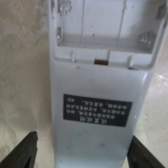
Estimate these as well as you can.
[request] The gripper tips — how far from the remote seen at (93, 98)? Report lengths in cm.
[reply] It measures 5.0 centimeters.
